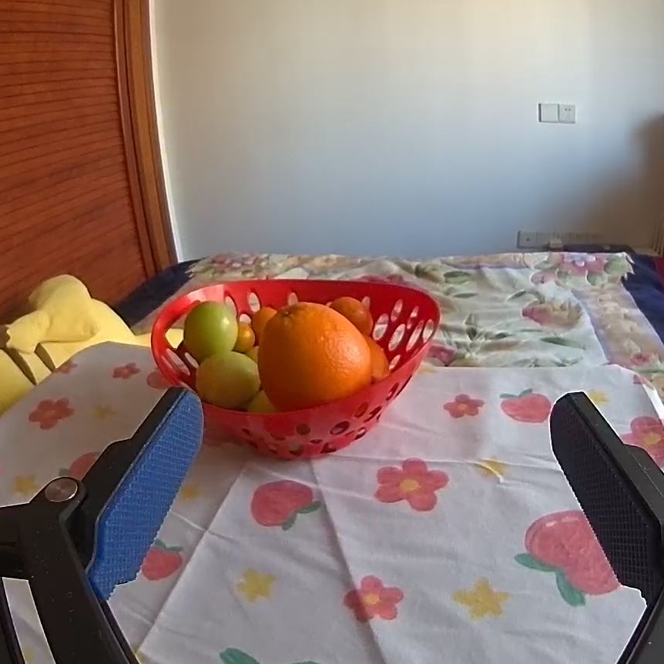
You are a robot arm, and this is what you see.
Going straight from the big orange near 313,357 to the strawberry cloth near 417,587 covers 16.4 cm.
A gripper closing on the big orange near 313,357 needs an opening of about 7.4 cm.
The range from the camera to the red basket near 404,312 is 44.8 cm.
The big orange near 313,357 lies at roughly 29.5 cm from the camera.
